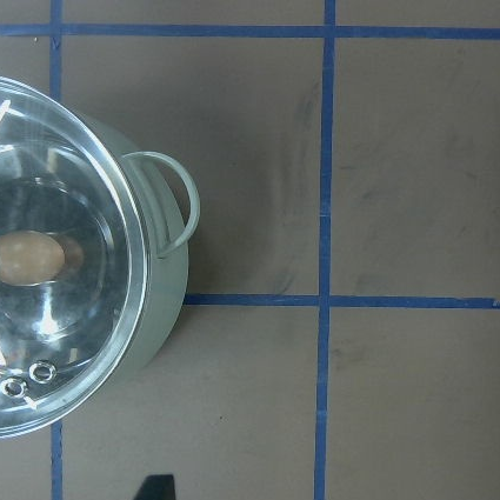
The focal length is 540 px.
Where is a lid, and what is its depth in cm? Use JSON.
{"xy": [33, 265], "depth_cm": 41.6}
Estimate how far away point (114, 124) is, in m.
0.484
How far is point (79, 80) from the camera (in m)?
0.482
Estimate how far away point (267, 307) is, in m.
0.493
